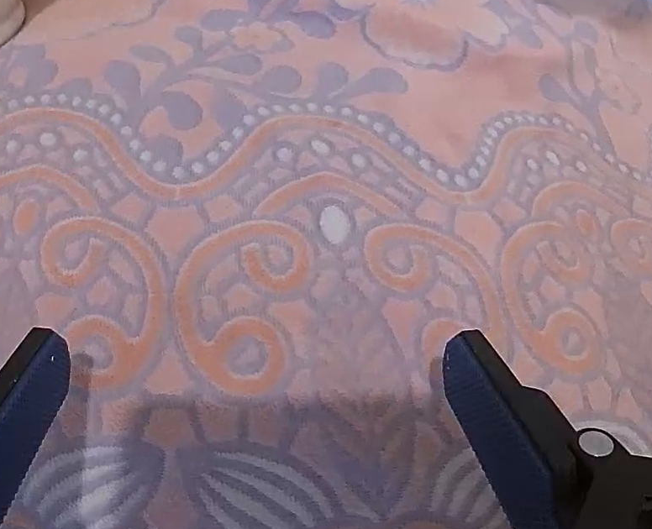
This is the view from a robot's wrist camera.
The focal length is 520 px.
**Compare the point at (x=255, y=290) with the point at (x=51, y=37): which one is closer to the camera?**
point at (x=255, y=290)

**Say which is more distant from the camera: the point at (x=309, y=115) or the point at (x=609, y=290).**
point at (x=309, y=115)

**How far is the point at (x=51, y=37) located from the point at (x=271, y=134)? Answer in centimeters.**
11.9

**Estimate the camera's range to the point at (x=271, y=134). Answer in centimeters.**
18.1

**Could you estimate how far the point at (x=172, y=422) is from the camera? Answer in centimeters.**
12.0

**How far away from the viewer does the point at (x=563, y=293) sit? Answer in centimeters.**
15.8

